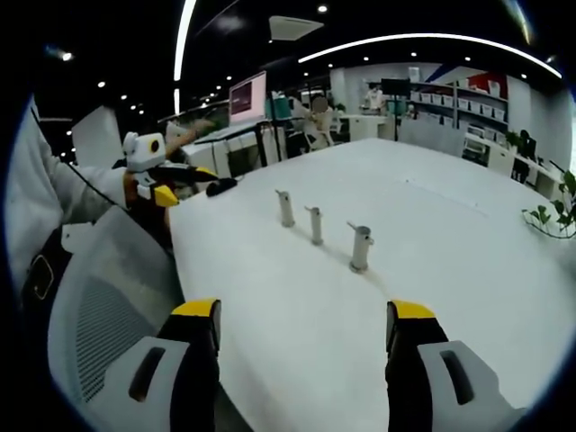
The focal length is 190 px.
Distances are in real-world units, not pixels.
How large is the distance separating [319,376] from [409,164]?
715 mm

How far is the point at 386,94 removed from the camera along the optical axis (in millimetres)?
2932

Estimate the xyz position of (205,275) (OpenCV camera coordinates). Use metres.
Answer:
(-0.144, 0.090, 0.268)

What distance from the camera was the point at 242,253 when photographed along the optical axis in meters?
0.308

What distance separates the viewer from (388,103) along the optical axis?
10.534 feet

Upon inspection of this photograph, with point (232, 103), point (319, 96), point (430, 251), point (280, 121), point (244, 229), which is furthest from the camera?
point (319, 96)

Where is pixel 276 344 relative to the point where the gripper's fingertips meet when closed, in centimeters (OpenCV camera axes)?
(-2.5, 7.2, 4.6)

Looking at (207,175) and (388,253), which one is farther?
(207,175)

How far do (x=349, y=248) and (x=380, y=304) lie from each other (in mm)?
108

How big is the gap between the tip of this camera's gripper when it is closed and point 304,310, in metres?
0.092

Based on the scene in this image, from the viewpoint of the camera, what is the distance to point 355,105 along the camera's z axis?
15.746 feet

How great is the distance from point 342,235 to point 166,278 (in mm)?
315

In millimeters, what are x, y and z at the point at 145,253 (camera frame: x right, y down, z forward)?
(-262, 59, 249)

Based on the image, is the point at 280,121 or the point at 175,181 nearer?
the point at 175,181

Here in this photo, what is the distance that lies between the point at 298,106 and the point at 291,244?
412.1 centimetres

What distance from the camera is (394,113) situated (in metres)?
3.158

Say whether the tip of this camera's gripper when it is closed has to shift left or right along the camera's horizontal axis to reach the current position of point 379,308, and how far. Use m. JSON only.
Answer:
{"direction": "right", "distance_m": 0.093}

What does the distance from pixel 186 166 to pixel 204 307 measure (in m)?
0.329

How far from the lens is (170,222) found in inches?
17.25

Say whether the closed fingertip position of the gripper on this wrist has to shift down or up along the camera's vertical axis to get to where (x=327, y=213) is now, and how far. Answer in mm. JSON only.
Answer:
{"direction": "up", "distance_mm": 73}

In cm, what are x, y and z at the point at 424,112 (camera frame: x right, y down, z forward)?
(327.6, -275.0, 349.1)

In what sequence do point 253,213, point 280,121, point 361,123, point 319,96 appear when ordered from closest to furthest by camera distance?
1. point 253,213
2. point 280,121
3. point 319,96
4. point 361,123

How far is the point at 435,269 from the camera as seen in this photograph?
21.6 cm

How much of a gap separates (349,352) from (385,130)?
167.15 inches

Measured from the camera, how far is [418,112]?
3.605 metres

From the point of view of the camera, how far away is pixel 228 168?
198.9 centimetres

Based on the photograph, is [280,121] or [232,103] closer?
[232,103]
